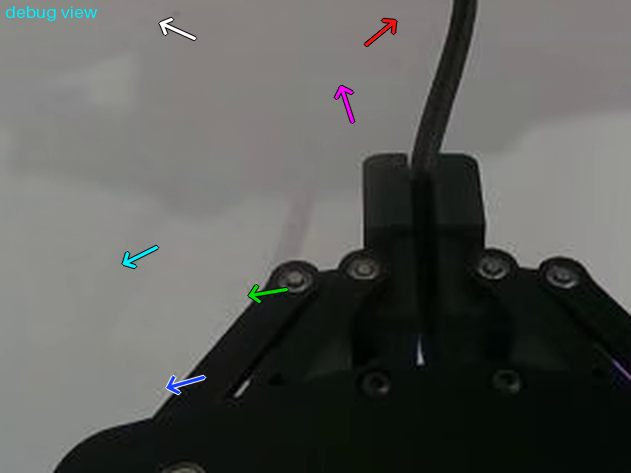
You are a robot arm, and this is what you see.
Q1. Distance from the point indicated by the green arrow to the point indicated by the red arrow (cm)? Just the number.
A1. 9.5

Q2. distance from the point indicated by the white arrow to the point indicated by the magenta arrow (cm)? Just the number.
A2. 6.3

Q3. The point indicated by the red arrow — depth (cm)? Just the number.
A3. 27.2

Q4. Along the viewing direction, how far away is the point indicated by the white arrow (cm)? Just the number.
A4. 28.2

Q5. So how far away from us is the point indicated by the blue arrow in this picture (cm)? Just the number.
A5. 24.2

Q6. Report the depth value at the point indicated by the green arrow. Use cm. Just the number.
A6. 24.6

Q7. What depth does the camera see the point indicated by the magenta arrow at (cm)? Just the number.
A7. 26.6

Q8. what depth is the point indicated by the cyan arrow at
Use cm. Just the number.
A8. 25.5

